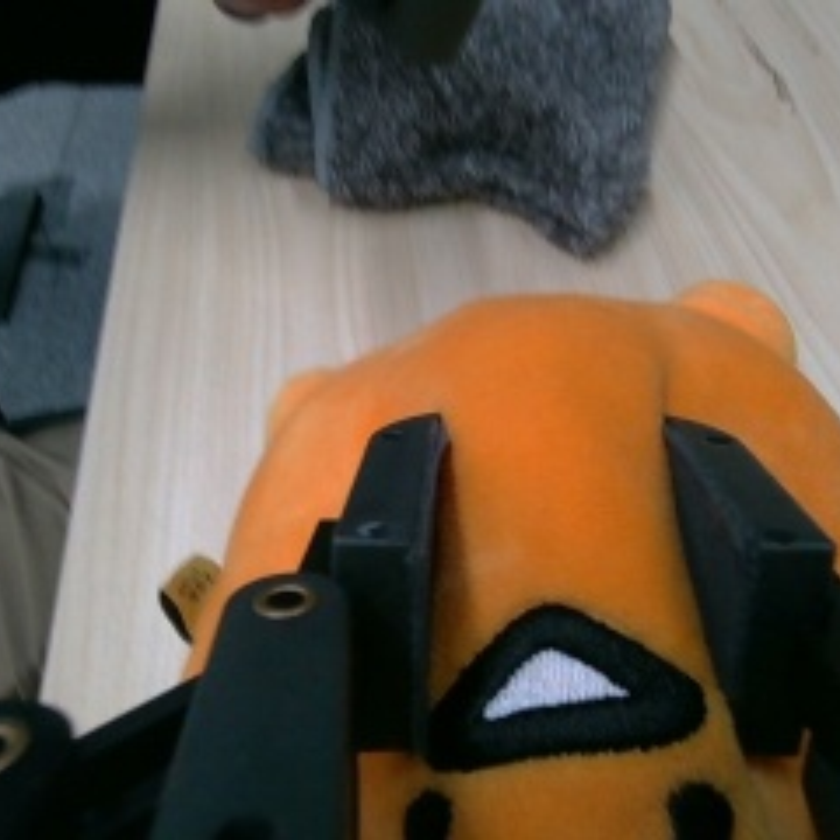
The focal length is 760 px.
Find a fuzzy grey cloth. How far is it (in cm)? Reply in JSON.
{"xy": [512, 127], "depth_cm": 25.5}
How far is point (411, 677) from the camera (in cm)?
7.1
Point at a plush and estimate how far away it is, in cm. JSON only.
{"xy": [593, 624], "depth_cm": 7.9}
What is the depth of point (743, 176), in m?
0.278
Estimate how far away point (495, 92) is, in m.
0.250
